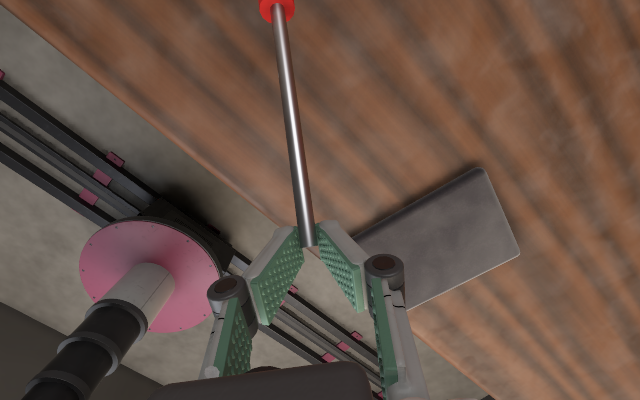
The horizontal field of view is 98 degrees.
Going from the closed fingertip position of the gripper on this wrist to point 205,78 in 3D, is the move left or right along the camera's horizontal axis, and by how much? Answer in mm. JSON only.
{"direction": "left", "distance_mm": 102}

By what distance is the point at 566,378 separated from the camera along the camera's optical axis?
0.43 m

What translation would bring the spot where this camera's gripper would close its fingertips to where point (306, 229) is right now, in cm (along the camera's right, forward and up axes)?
(-0.2, -0.4, 1.2)

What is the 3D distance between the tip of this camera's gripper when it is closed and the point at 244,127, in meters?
0.17

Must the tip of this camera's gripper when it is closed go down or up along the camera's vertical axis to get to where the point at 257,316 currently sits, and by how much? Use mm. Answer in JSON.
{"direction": "down", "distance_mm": 25}

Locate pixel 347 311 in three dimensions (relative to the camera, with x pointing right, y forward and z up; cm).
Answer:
(13.6, 137.1, -55.2)

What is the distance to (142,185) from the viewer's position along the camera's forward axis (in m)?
1.08

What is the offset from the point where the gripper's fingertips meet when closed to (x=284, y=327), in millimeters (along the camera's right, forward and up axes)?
(-173, 1242, -615)

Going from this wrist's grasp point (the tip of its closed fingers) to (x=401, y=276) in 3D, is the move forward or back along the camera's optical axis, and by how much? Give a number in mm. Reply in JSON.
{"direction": "back", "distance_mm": 47}

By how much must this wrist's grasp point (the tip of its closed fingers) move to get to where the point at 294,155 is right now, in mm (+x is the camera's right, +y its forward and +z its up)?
(-9, 5, 54)

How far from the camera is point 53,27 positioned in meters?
0.24

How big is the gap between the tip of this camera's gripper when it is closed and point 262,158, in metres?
0.16

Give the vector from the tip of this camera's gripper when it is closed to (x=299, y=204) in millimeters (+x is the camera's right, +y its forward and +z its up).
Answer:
(-6, 0, 25)

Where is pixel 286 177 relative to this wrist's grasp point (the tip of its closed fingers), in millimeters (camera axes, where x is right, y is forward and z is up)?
(-30, 143, 52)

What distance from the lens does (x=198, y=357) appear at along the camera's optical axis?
57.33 inches

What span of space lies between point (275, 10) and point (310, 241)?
0.498 feet

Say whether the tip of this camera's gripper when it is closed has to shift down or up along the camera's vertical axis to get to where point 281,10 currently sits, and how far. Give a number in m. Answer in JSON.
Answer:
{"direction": "up", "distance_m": 0.153}

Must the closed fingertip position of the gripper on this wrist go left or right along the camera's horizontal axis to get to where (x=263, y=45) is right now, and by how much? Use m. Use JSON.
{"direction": "left", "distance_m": 0.045}
